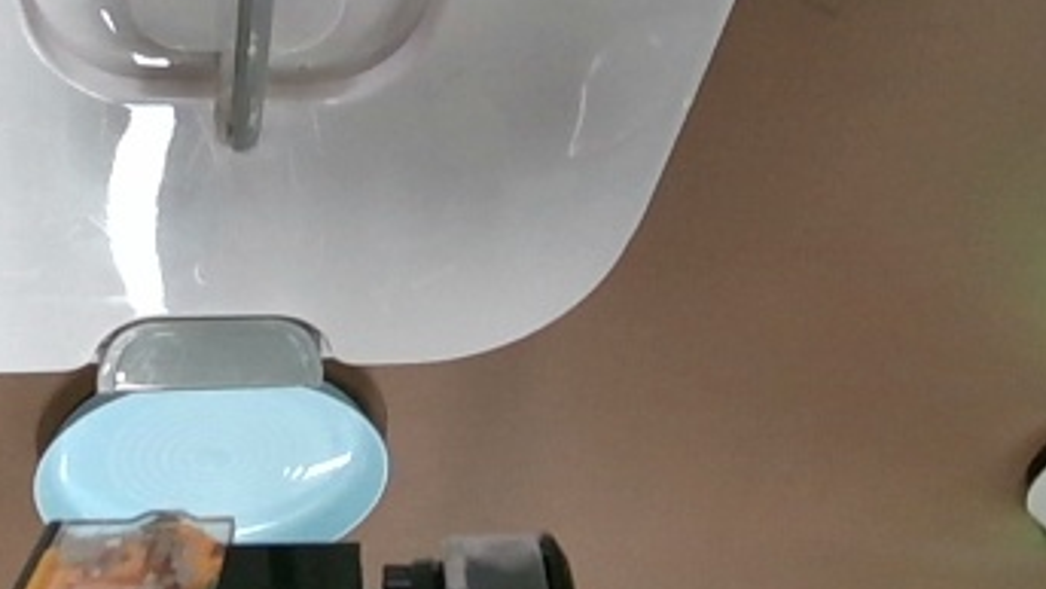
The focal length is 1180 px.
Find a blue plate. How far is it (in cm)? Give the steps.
Pixel: (285, 462)
Edge pixels: (41, 463), (385, 463)
Apparent span = 385 - 41 = 344 px
True span ≈ 18.2 cm
Distance = focal length × true span / apparent span = 1180 × 18.2 / 344 = 62.4 cm
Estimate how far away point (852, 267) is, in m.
0.60
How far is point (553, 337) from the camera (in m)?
0.61
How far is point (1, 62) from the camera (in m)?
0.26
